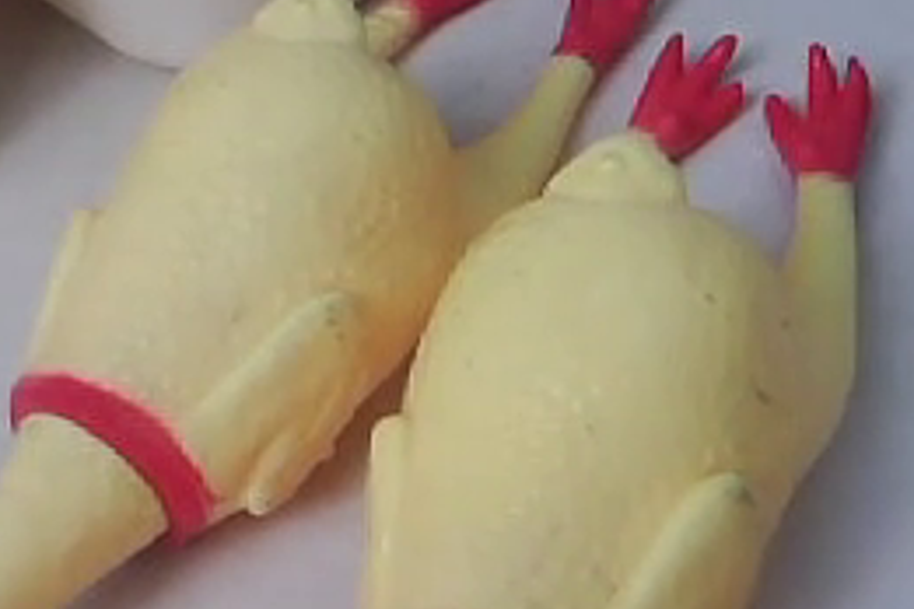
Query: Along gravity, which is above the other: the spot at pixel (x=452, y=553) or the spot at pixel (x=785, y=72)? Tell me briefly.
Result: It's the spot at pixel (x=452, y=553).
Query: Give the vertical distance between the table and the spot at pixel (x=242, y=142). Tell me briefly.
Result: It's 0.073 m up.
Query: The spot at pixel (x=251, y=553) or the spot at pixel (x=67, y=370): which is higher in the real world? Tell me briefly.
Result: The spot at pixel (x=67, y=370) is higher.
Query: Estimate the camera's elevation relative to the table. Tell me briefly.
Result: It's 0.345 m up.
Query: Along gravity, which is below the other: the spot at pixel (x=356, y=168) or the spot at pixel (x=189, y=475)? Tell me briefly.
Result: It's the spot at pixel (x=189, y=475).
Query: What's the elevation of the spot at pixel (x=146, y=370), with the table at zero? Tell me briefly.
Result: Its height is 0.056 m.
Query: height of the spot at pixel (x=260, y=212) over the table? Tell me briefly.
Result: Its height is 0.068 m.
